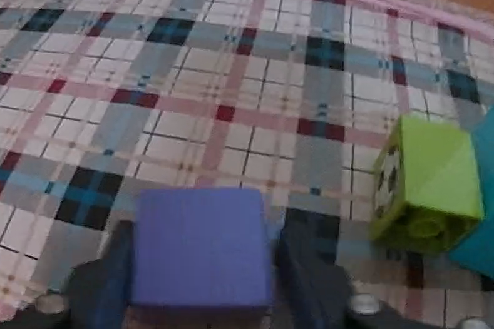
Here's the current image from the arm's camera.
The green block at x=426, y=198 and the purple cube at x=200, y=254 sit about 7.1 cm from each other.
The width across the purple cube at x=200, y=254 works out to 3.9 cm.
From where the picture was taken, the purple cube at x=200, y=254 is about 10.4 cm away.
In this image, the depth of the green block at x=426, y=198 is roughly 10.4 cm.
